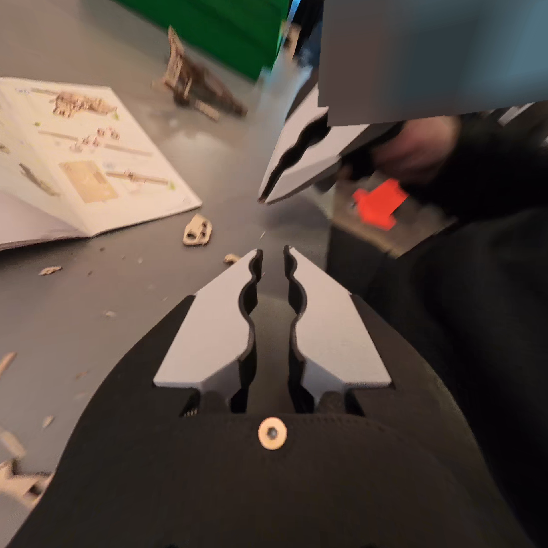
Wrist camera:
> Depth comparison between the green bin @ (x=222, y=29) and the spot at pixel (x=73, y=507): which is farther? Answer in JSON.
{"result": "green bin @ (x=222, y=29)"}
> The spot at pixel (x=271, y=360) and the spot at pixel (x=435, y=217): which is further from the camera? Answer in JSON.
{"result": "spot at pixel (x=435, y=217)"}
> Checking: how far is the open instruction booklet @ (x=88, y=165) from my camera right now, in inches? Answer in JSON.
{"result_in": 7.1}
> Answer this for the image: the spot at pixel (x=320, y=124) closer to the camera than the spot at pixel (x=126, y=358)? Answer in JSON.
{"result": false}
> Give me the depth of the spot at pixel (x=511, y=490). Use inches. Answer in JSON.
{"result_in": 4.3}
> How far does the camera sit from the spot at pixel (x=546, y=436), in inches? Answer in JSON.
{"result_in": 4.0}
